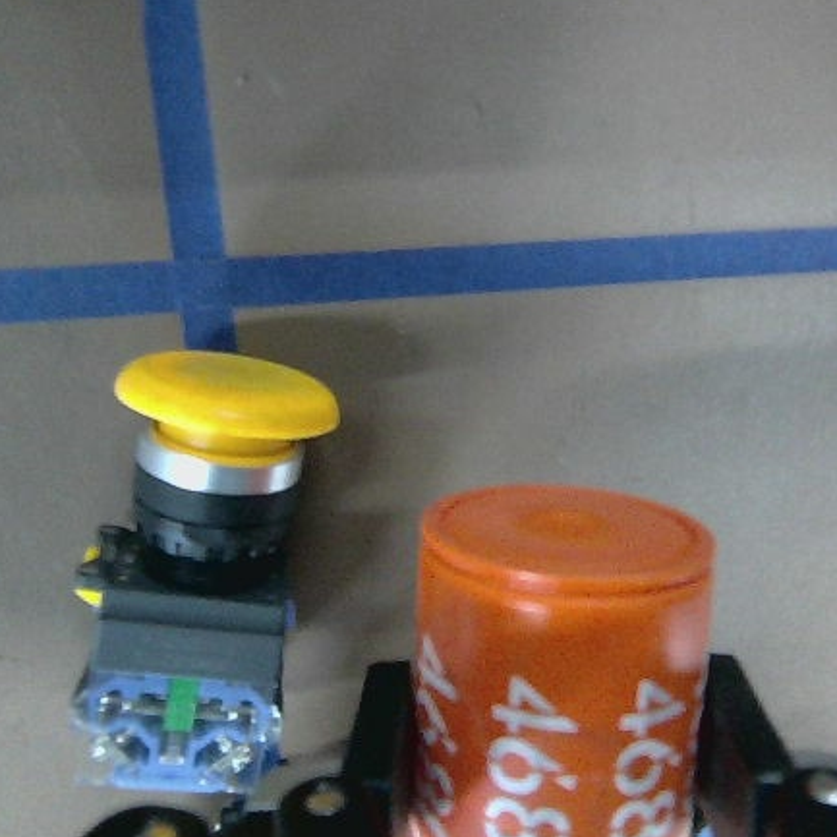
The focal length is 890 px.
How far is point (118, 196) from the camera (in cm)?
17.3
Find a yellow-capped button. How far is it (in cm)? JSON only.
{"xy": [217, 404], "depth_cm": 15.1}
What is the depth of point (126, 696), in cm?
15.9
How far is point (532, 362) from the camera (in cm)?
19.8
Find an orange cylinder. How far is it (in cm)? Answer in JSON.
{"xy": [565, 598], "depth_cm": 12.4}
